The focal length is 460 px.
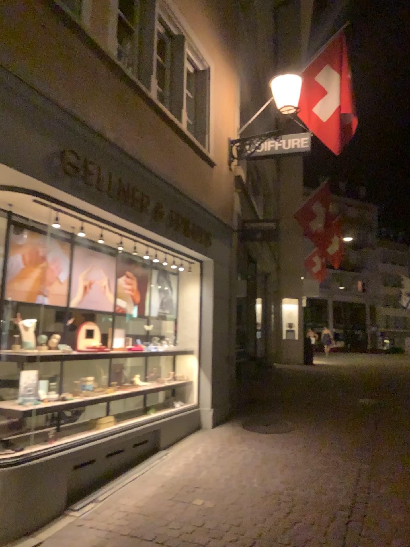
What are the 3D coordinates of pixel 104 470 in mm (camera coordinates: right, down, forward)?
(-918, 1867, 4238)

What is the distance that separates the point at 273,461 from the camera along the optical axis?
15.3 feet

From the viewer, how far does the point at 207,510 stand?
3.59 m

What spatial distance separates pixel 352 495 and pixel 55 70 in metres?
4.18

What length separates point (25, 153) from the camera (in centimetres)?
318

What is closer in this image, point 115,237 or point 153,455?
point 115,237

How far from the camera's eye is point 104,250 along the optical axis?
4.99 meters

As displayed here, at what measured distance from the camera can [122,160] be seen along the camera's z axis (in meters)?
4.28

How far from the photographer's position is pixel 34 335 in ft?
12.6

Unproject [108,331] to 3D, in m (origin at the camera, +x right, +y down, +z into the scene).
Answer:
(-1.03, 0.69, 4.97)

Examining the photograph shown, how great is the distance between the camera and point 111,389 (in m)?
4.78

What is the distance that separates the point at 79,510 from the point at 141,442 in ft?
4.19

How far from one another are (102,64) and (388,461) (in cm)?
470

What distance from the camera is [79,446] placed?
3.82 metres

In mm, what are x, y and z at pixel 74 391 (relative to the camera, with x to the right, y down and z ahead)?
(-1219, 1162, 4328)

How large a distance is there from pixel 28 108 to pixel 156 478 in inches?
130

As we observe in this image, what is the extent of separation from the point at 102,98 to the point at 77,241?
1.39 metres

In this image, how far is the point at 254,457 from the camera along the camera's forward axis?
15.7 feet

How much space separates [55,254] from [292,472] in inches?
119
